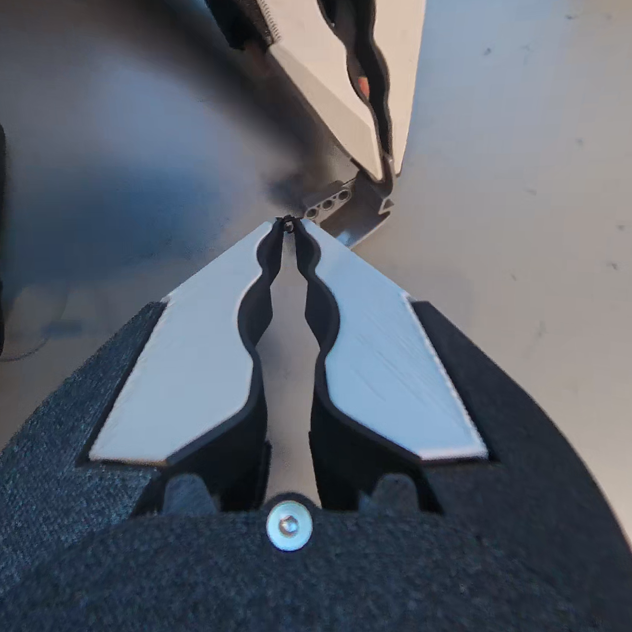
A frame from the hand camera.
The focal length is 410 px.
pixel [508, 240] camera range ... 19.0 centimetres
pixel [423, 198] range from camera ... 19.4 centimetres
pixel [509, 321] depth (from camera) ... 18.3 centimetres
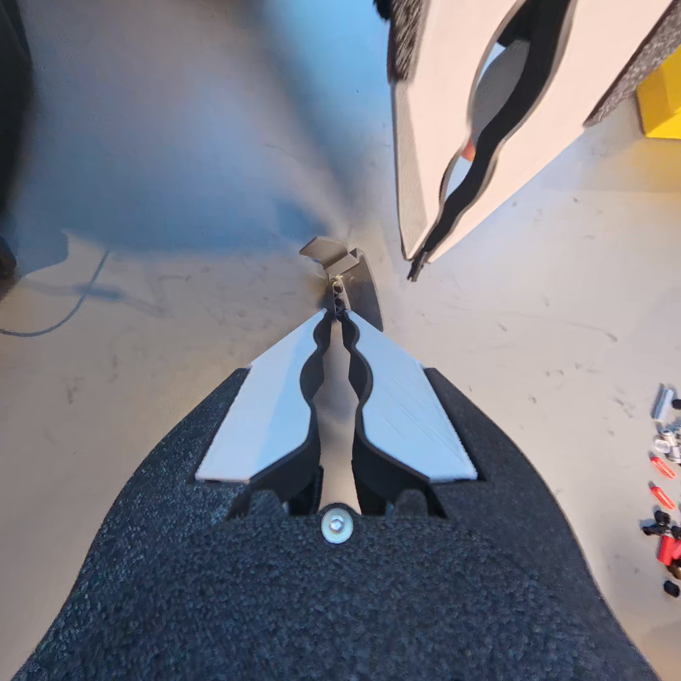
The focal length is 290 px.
pixel [509, 98] camera range ... 9.4 centimetres
pixel [609, 316] range from camera ... 19.4 centimetres
pixel [99, 514] depth (from camera) ... 13.0 centimetres
